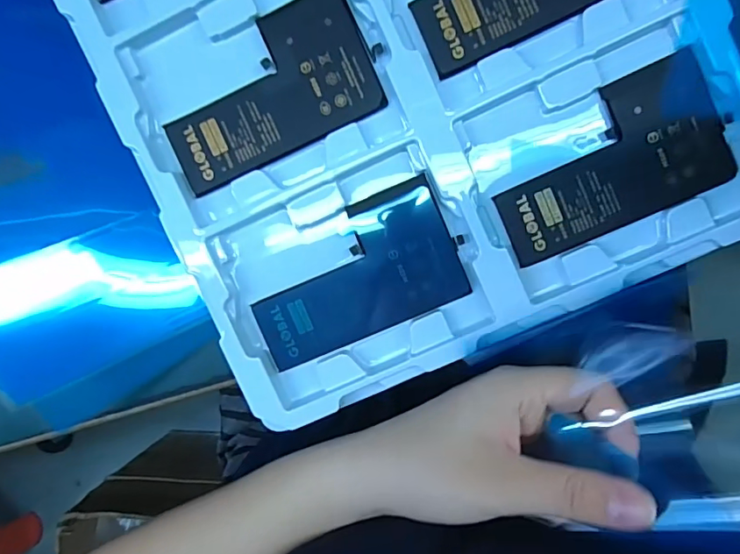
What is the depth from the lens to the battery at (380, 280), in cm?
25.4
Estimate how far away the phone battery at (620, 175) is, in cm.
23.8
